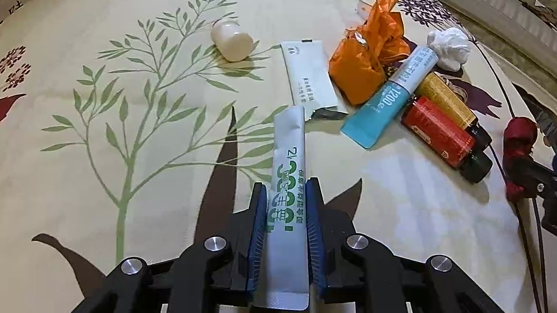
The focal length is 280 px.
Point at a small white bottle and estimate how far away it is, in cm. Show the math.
Position in the image: (232, 38)
Edges: (219, 51), (241, 30)
Size in pixels = sqrt((241 - 219)^2 + (51 - 30)^2) = 30 px
Physical size: about 2.3 cm
Distance = focal length * physical size / size in pixels = 280 * 2.3 / 30 = 21.5 cm
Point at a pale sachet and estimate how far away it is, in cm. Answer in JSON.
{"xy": [309, 77], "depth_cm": 19.1}
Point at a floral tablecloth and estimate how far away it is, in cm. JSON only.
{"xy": [102, 180], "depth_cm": 13.3}
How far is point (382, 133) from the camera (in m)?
0.174
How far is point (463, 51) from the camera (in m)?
0.206
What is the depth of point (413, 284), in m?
0.062
